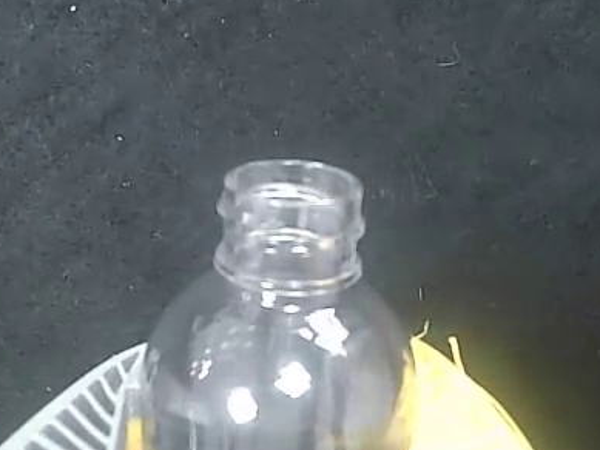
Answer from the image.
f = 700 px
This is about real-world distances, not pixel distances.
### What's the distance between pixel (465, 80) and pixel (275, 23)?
Looks like 5.4 cm.

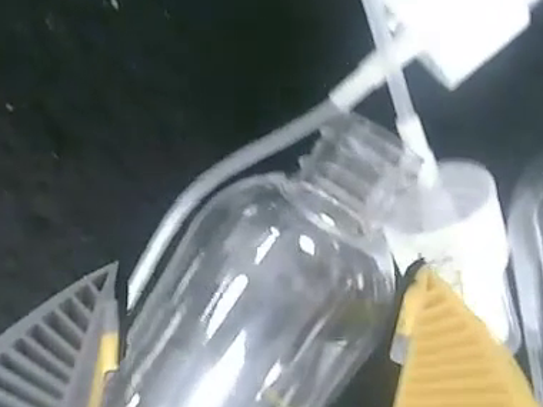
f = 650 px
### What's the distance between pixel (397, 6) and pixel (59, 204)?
Looks like 8.6 cm.

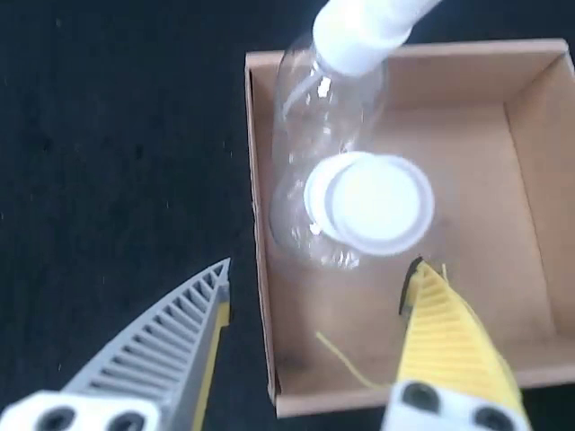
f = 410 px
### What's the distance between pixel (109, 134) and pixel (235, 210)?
Looks like 8.2 cm.

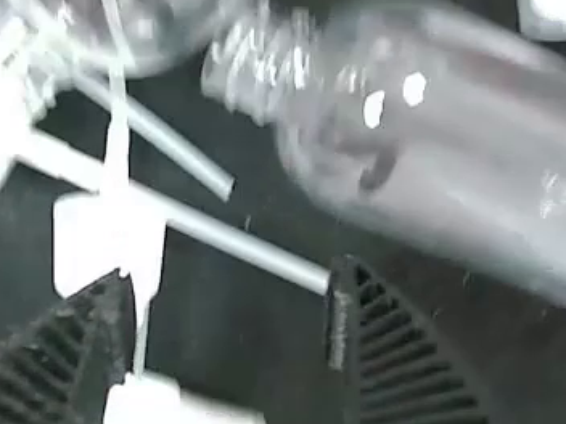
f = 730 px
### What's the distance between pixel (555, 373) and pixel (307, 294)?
Looks like 7.0 cm.

